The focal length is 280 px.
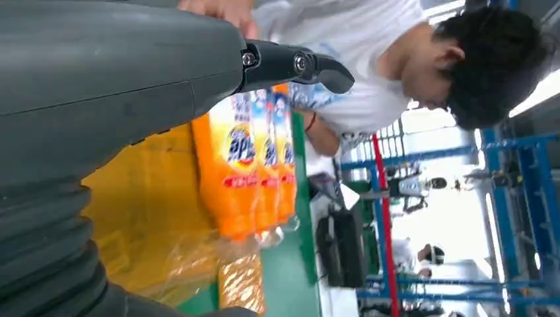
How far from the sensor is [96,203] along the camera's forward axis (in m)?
0.247

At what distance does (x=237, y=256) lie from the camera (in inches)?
17.07

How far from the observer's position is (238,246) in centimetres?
43.5
